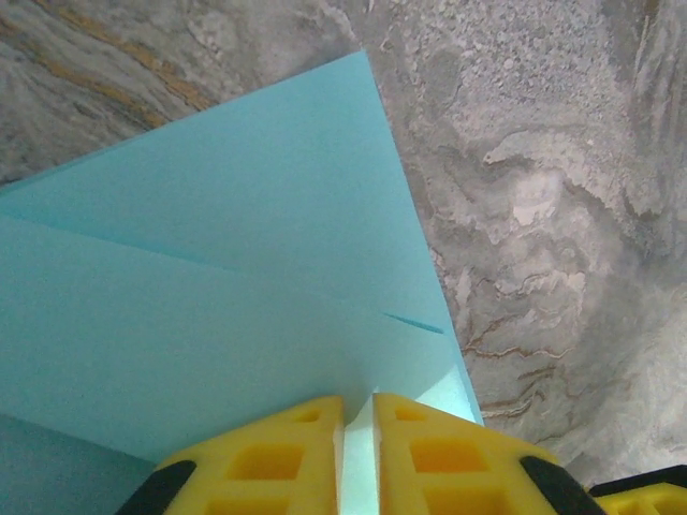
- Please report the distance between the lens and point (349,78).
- 7.9 centimeters
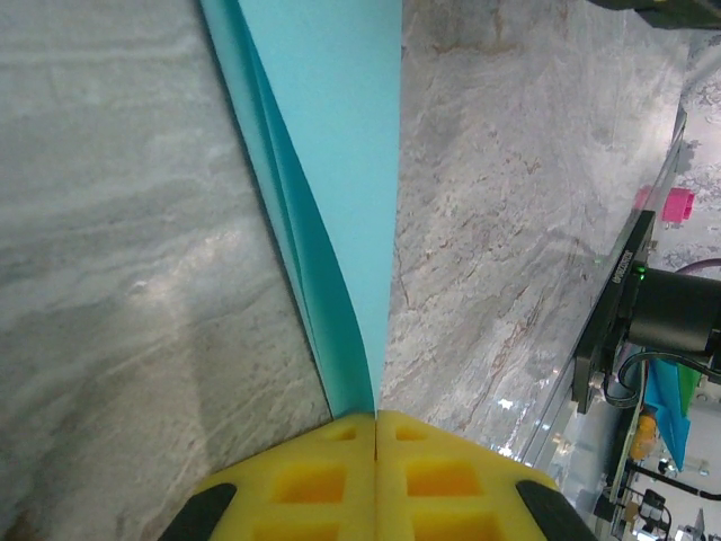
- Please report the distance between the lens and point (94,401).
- 5.1 centimeters
